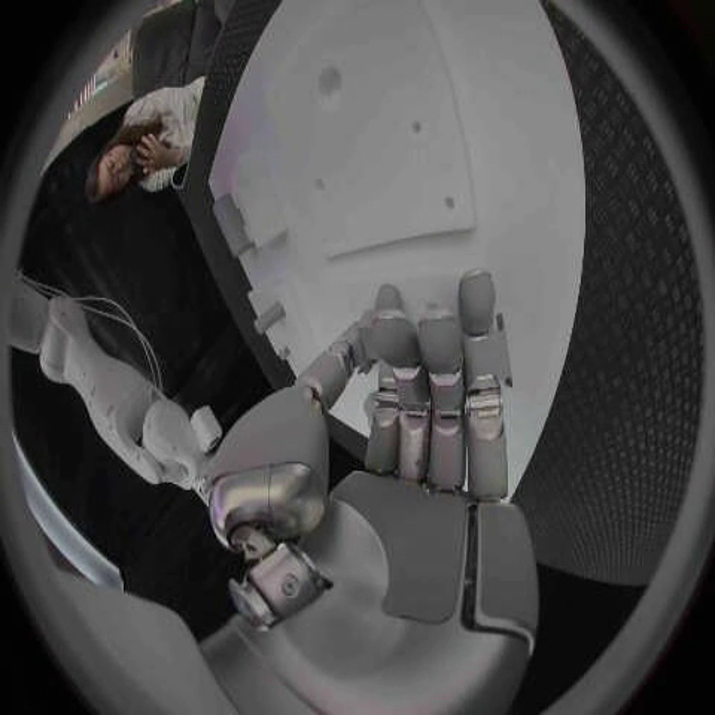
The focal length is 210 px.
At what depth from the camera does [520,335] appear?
0.090m

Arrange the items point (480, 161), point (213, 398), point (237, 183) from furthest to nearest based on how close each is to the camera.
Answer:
1. point (213, 398)
2. point (237, 183)
3. point (480, 161)

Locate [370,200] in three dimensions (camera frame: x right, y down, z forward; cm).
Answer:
(0.5, -6.9, 9.8)

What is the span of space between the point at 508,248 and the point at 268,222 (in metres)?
0.175

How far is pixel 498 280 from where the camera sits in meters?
0.086

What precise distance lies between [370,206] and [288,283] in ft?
0.424

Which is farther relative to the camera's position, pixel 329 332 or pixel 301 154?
pixel 329 332

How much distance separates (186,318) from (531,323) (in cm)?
88.6

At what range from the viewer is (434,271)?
0.106m

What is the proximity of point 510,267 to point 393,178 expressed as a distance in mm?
66

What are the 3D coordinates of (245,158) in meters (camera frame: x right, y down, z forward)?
(-0.096, -0.133, 0.120)

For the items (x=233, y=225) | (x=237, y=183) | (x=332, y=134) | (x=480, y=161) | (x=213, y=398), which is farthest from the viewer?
(x=213, y=398)

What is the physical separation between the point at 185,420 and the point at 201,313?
0.547m

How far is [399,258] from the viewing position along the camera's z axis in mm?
115

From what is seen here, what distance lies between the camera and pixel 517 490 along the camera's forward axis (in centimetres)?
15.4

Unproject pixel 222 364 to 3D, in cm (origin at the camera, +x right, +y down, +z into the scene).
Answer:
(-55.6, 1.8, 70.8)

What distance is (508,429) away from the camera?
0.124 m

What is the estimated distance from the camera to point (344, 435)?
1.296ft

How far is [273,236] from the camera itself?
15.8 centimetres

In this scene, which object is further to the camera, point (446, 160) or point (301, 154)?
point (301, 154)

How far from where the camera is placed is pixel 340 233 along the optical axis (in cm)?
12.3

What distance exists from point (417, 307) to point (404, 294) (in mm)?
10
